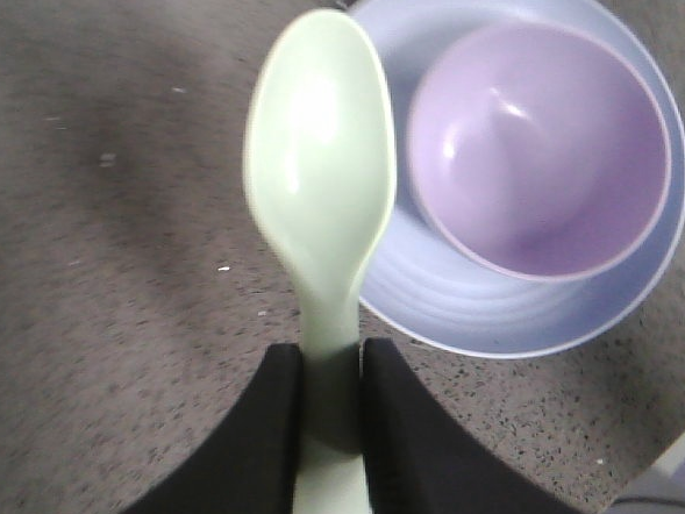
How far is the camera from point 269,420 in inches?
3.37

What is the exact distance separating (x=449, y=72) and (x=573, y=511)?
0.831 ft

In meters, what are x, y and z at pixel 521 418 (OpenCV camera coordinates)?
(0.097, 0.087, 0.319)

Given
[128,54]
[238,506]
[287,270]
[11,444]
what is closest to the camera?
[238,506]

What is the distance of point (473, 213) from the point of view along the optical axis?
0.320 metres

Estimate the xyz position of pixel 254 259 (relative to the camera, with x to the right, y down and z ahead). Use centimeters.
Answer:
(-4.8, 0.2, 31.3)

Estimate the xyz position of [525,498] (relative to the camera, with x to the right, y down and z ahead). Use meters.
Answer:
(0.021, 0.027, 0.067)

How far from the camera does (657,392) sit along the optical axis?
13.02 inches

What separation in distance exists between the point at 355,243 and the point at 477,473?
0.059m

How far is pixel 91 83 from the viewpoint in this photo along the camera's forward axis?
315 millimetres

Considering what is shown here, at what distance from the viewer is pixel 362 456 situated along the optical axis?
0.112 meters

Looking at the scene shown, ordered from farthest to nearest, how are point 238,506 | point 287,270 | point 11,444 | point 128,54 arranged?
1. point 128,54
2. point 11,444
3. point 287,270
4. point 238,506

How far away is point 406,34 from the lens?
326mm

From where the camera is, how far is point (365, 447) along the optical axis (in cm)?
11.0

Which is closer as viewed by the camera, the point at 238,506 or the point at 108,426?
the point at 238,506

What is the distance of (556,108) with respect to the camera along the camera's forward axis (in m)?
0.321

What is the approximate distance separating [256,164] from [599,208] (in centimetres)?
24.2

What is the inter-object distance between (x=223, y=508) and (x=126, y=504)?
0.866 feet

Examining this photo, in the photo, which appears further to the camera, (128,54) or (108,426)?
(128,54)

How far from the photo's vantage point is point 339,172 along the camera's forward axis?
12.3 centimetres

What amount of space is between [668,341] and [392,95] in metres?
0.210

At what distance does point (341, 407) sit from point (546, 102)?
0.263 metres
